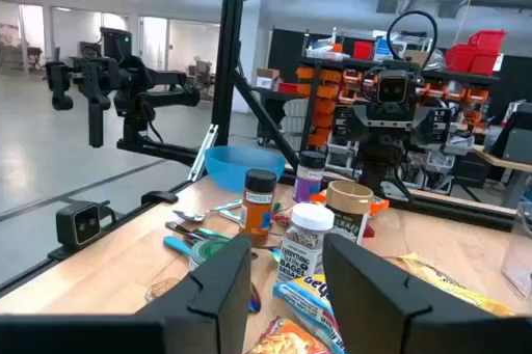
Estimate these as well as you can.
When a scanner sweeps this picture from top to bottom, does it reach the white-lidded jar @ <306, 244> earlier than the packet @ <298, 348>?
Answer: Yes.
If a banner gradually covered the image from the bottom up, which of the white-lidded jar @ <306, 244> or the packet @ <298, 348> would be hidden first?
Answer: The packet.
